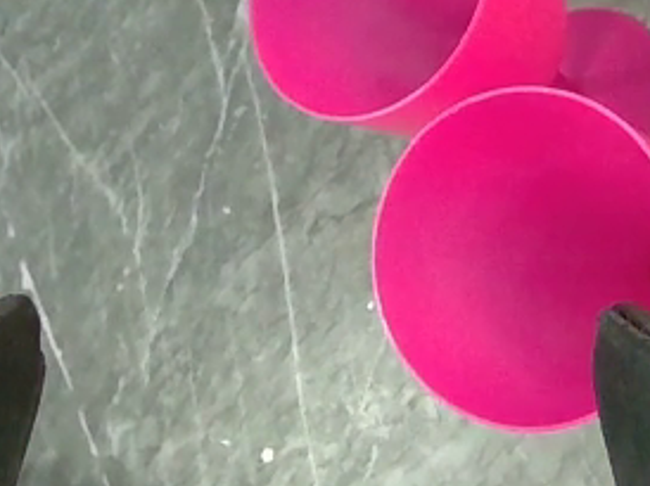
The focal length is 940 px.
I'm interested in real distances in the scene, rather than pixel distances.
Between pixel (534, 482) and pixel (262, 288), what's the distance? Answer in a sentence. The distance of pixel (534, 482) from pixel (262, 288) is about 17.3 cm.
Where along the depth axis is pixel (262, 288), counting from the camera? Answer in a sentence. Along the camera's viewing axis, pixel (262, 288) is 48.7 cm out.
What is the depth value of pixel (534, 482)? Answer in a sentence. Pixel (534, 482) lies at roughly 38.8 cm from the camera.
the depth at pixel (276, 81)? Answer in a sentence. The estimated depth of pixel (276, 81) from the camera is 27.2 cm.
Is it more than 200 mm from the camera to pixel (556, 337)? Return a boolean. True
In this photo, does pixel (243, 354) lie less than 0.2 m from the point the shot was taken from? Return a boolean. False
